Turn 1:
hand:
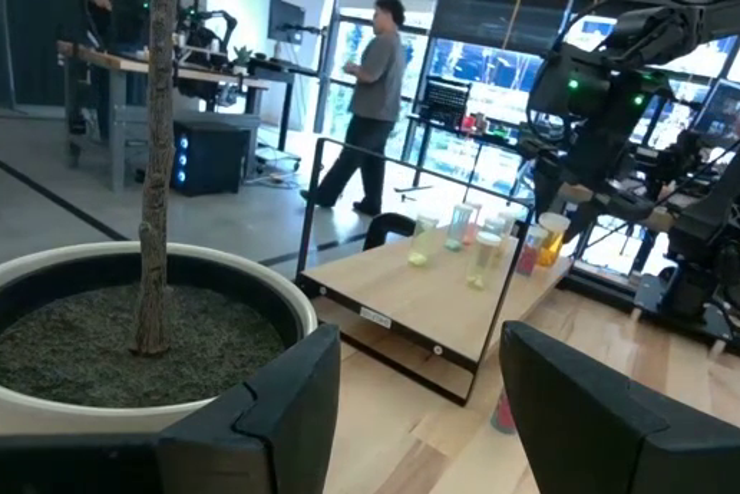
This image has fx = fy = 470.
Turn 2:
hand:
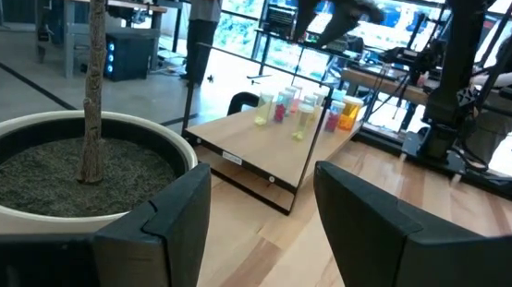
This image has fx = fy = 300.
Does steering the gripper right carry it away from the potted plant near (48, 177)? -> yes
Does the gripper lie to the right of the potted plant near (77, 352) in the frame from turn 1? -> yes
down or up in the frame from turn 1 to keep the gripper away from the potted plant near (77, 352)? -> up
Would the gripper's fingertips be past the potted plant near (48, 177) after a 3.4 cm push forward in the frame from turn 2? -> no
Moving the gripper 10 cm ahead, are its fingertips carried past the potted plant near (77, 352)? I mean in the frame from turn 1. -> yes
